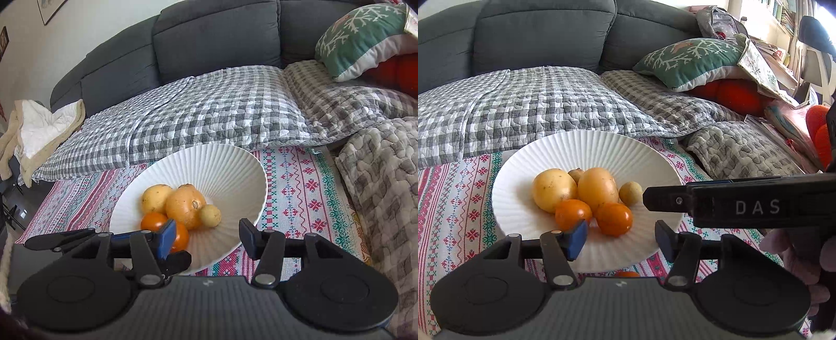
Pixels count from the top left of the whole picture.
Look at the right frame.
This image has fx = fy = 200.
The real width of the smooth orange tomatoes @ [613, 218] is roughly 1.3 inches.
From where the picture was taken, the smooth orange tomatoes @ [613, 218] is about 6.6 inches away.
The depth of the ribbed white plate @ [640, 149] is 10.7 inches.
